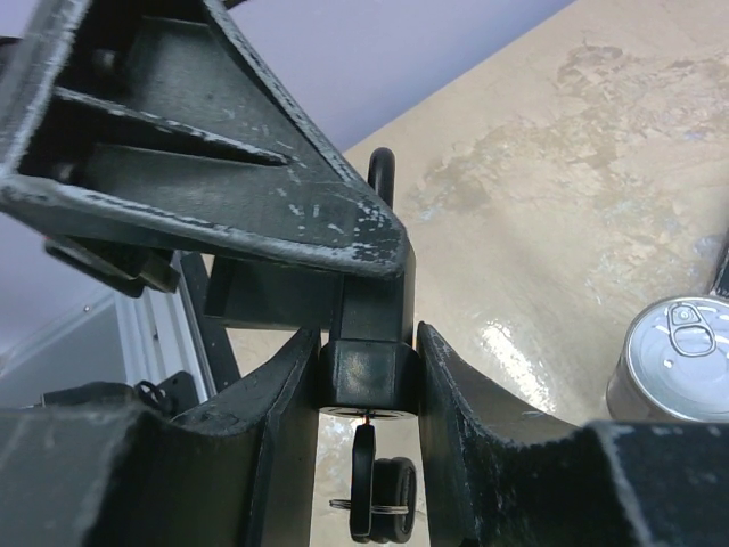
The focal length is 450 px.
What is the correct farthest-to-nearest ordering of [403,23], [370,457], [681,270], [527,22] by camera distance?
[527,22] → [403,23] → [681,270] → [370,457]

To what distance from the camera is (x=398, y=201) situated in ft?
1.632

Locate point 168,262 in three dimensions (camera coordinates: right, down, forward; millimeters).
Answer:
(-77, -7, 168)

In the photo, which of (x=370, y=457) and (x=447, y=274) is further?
(x=447, y=274)

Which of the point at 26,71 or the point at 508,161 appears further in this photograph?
the point at 508,161

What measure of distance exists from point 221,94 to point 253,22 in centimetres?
39.9

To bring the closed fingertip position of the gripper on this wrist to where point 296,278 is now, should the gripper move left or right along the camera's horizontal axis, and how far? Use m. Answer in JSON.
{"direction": "left", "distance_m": 0.028}

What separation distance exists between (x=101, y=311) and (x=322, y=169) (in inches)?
22.74

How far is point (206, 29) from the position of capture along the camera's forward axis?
0.371ft

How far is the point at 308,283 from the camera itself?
170 millimetres

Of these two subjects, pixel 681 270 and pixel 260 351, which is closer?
pixel 681 270

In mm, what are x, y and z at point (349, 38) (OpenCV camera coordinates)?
(-27, -268, 492)

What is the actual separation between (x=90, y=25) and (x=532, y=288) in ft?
1.216

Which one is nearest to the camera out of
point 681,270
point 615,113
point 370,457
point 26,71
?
point 26,71

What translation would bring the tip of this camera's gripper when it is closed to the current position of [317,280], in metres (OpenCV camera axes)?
(-0.020, -0.018, 0.020)

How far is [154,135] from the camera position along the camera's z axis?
3.89 inches

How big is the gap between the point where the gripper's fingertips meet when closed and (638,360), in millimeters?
182

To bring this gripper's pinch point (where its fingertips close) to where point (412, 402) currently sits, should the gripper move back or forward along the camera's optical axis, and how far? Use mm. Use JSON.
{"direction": "back", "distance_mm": 31}

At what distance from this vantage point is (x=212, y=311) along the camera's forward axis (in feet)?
0.573

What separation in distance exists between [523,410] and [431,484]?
1.72 inches

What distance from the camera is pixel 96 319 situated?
0.566 metres

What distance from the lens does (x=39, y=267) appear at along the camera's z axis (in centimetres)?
53.1

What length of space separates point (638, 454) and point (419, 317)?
393 mm

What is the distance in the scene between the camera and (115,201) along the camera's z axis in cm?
8.9

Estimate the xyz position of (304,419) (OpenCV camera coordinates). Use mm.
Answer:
(-16, 33, 106)

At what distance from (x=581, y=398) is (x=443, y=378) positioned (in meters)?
0.298

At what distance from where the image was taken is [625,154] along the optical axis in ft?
1.411
